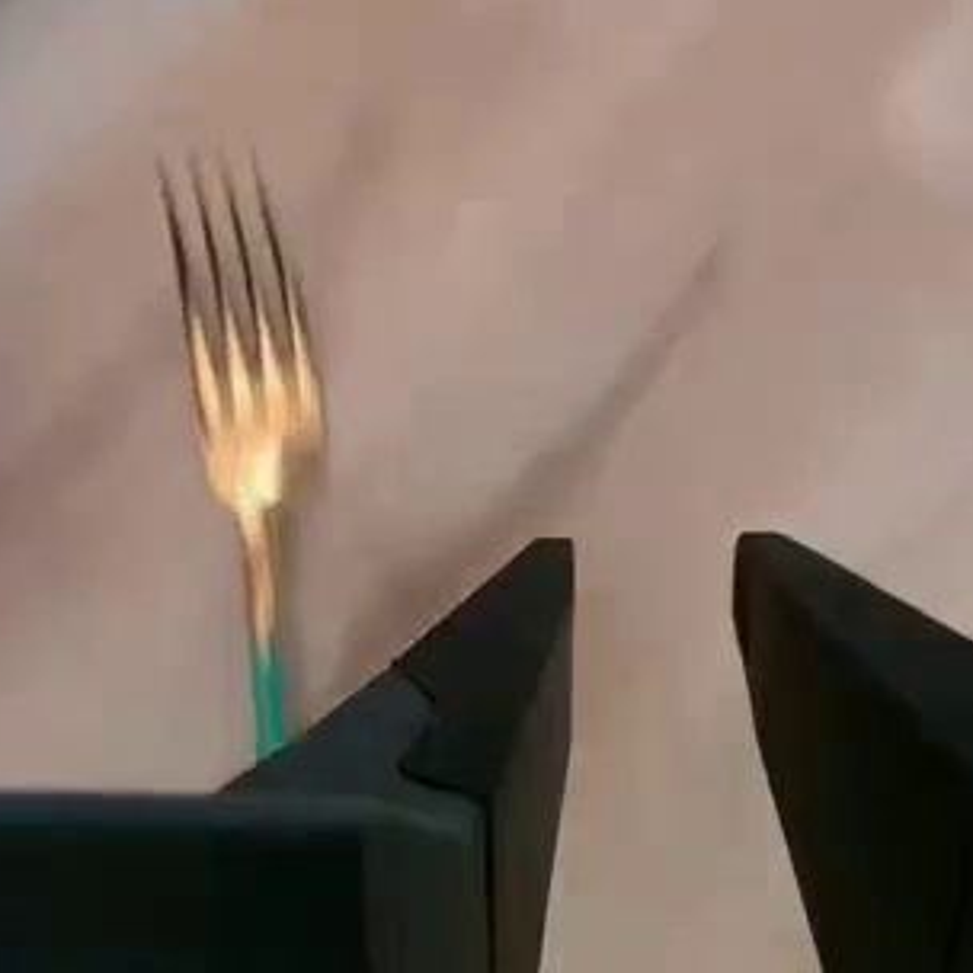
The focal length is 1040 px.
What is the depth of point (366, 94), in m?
0.240
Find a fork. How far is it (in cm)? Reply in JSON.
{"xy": [251, 430], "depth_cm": 21.9}
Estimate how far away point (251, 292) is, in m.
0.228
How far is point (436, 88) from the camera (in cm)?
24.1
